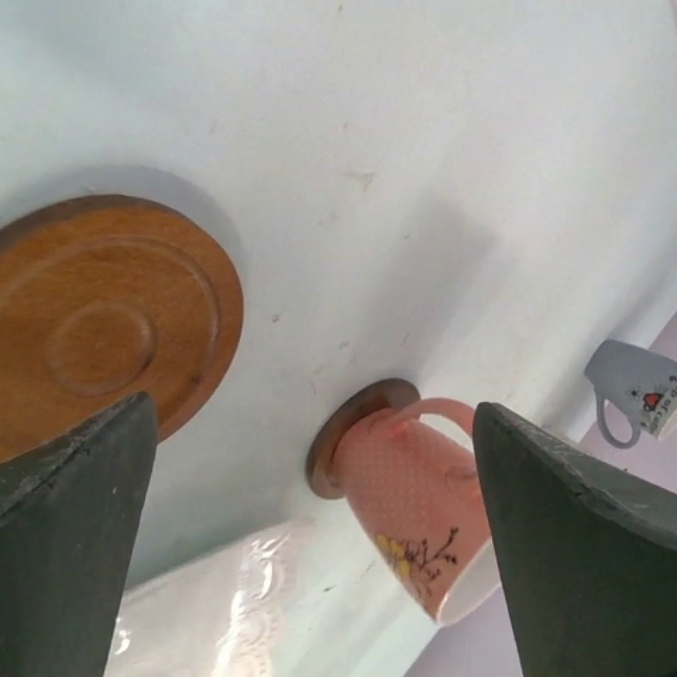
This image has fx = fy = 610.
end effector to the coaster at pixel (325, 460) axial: 90 mm.
